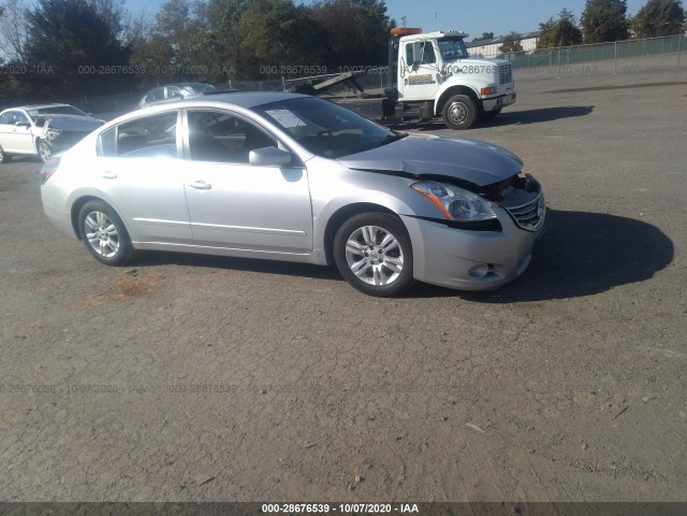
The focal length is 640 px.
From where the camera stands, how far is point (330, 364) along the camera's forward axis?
4.23m

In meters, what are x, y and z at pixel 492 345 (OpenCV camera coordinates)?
(1.00, 0.59, 4.27)

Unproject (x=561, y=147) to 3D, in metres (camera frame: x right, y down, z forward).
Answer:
(4.11, -2.07, 12.00)

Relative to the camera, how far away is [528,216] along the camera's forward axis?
5.09 meters

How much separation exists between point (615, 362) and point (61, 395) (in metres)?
3.54

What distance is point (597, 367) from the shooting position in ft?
12.7

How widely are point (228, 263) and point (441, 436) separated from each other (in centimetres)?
372

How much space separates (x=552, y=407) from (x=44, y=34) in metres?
50.7

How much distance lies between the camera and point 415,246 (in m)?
4.86

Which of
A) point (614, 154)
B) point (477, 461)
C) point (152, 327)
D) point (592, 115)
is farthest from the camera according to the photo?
point (592, 115)

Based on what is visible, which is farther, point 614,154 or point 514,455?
point 614,154

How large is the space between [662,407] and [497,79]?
14858 millimetres

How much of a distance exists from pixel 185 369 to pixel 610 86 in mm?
27276

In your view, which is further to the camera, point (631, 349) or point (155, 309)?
point (155, 309)

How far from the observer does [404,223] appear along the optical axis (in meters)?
4.88

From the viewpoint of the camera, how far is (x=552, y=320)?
4531mm

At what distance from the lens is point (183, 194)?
590 centimetres

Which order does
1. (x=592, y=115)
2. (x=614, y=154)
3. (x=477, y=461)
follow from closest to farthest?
(x=477, y=461) < (x=614, y=154) < (x=592, y=115)

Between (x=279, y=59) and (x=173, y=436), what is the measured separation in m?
52.5

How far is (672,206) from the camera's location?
6.98 metres

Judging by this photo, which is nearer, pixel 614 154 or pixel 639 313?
pixel 639 313

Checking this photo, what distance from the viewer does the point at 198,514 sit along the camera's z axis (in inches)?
117

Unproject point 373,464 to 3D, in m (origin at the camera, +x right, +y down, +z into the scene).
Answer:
(0.15, 1.04, 3.20)
